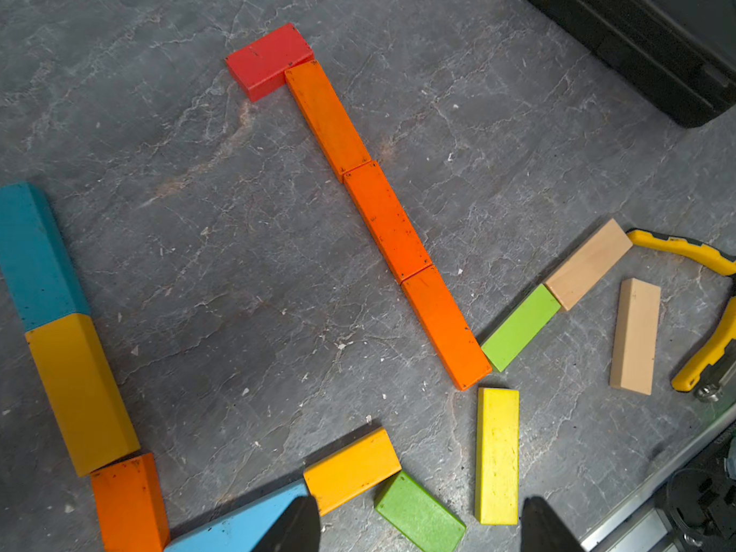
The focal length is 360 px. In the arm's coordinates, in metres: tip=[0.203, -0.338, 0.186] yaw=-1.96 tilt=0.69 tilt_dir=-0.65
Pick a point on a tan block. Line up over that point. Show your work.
Tan block: pixel (588, 262)
Spot straight below the gripper: (369, 438)
Error right in the picture ≈ 0.182 m
Error up in the picture ≈ 0.128 m
Picture right, in the arm's axes = (cos(yaw), sin(yaw)) = (cos(-1.96), sin(-1.96)) = (-0.379, -0.925)
Picture up, in the arm's axes = (-sin(yaw), cos(yaw)) = (0.925, -0.379)
Move = error right · picture right + error up · picture up = 0.182 · (-0.379, -0.925) + 0.128 · (0.925, -0.379) = (0.049, -0.217) m
New position = tip + move = (0.203, -0.338) + (0.049, -0.217) = (0.252, -0.555) m
Length of the move = √(0.049² + (-0.217)²) = 0.222 m
Already lined up (within 0.02 m)? 0.222 ≥ 0.02, so no
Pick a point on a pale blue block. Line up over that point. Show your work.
Pale blue block: pixel (237, 540)
Spot straight below the gripper: (369, 438)
Error right in the picture ≈ -0.080 m
Error up in the picture ≈ -0.055 m
Picture right, in the arm's axes = (cos(yaw), sin(yaw)) = (cos(-1.96), sin(-1.96)) = (-0.379, -0.925)
Picture up, in the arm's axes = (-sin(yaw), cos(yaw)) = (0.925, -0.379)
Move = error right · picture right + error up · picture up = -0.080 · (-0.379, -0.925) + (-0.055) · (0.925, -0.379) = (-0.021, 0.095) m
New position = tip + move = (0.203, -0.338) + (-0.021, 0.095) = (0.182, -0.243) m
Length of the move = √((-0.021)² + 0.095²) = 0.097 m
Already lined up (within 0.02 m)? 0.097 ≥ 0.02, so no
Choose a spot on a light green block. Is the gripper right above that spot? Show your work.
Light green block: pixel (520, 326)
Spot straight below the gripper: (369, 438)
Error right in the picture ≈ 0.118 m
Error up in the picture ≈ 0.075 m
Picture right, in the arm's axes = (cos(yaw), sin(yaw)) = (cos(-1.96), sin(-1.96)) = (-0.379, -0.925)
Picture up, in the arm's axes = (-sin(yaw), cos(yaw)) = (0.925, -0.379)
Move = error right · picture right + error up · picture up = 0.118 · (-0.379, -0.925) + 0.075 · (0.925, -0.379) = (0.025, -0.138) m
New position = tip + move = (0.203, -0.338) + (0.025, -0.138) = (0.228, -0.476) m
Length of the move = √(0.025² + (-0.138)²) = 0.140 m
Lined up (within 0.02 m)? 0.140 ≥ 0.02, so no
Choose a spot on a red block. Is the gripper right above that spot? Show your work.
Red block: pixel (267, 62)
Spot straight below the gripper: (369, 438)
Error right in the picture ≈ -0.083 m
Error up in the picture ≈ 0.262 m
Picture right, in the arm's axes = (cos(yaw), sin(yaw)) = (cos(-1.96), sin(-1.96)) = (-0.379, -0.925)
Picture up, in the arm's axes = (-sin(yaw), cos(yaw)) = (0.925, -0.379)
Move = error right · picture right + error up · picture up = -0.083 · (-0.379, -0.925) + 0.262 · (0.925, -0.379) = (0.274, -0.023) m
New position = tip + move = (0.203, -0.338) + (0.274, -0.023) = (0.477, -0.361) m
Length of the move = √(0.274² + (-0.023)²) = 0.275 m
Lined up (within 0.02 m)? 0.275 ≥ 0.02, so no
